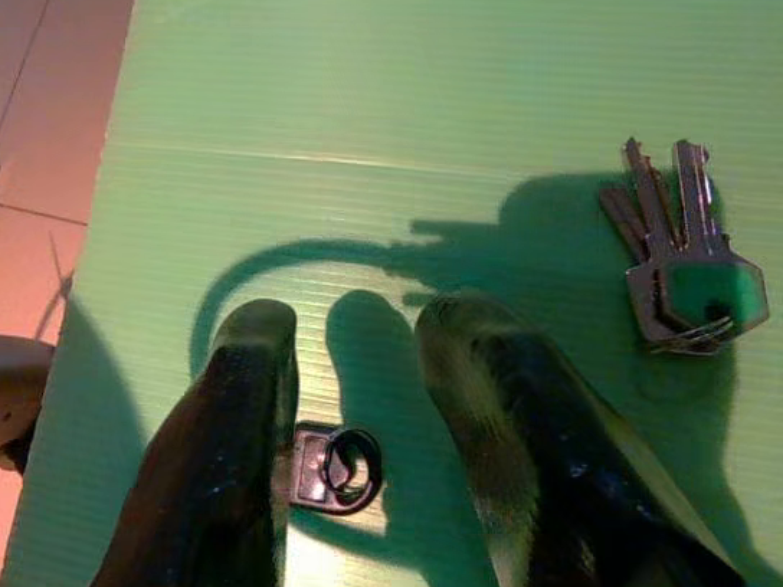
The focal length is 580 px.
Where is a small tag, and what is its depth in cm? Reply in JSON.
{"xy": [334, 465], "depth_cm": 13.4}
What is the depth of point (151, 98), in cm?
17.3
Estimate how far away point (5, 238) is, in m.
0.827
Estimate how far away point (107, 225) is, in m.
0.167
